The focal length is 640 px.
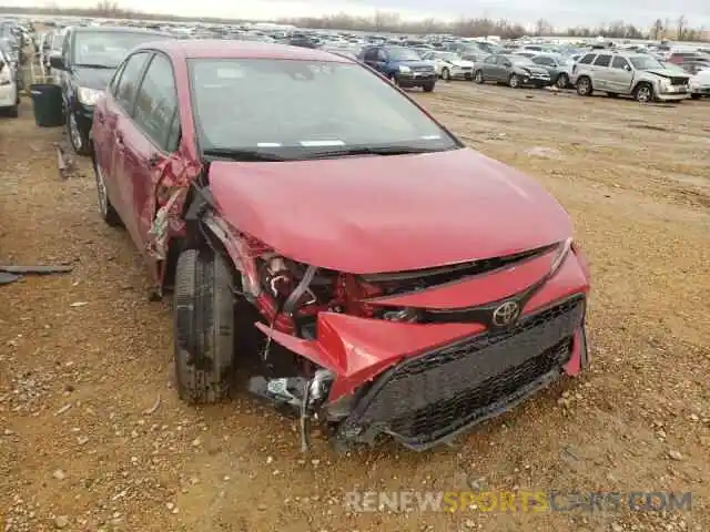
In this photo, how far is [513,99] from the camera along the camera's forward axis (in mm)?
19969

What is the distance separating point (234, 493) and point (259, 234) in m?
1.03

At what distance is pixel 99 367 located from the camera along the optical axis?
3.32 meters

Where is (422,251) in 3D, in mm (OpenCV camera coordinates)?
(252, -56, 2400)

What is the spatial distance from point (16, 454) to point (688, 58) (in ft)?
89.5

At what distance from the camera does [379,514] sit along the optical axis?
2.46 metres

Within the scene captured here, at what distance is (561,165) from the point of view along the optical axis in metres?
9.09

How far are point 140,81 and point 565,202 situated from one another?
4.63 metres

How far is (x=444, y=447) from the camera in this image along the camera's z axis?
2.82m

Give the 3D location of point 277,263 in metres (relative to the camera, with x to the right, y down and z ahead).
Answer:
(-0.31, -0.01, 2.58)

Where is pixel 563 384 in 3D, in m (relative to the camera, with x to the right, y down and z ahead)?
(1.07, 0.61, 3.30)

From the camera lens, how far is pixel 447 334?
7.72 feet

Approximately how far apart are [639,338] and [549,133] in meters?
9.34

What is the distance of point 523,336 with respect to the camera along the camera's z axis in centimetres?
260

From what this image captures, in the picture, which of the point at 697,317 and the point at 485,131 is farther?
the point at 485,131

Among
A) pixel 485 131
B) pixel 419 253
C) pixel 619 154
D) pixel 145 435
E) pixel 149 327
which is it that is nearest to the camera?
pixel 419 253

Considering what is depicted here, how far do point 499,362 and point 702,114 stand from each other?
17003 mm

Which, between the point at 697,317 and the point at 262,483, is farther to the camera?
the point at 697,317

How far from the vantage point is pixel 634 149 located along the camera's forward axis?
10.9 metres

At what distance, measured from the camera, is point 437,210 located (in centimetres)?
269

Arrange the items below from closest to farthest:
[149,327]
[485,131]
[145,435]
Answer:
[145,435], [149,327], [485,131]

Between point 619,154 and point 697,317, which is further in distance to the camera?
point 619,154

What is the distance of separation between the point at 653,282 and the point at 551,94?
1869 cm
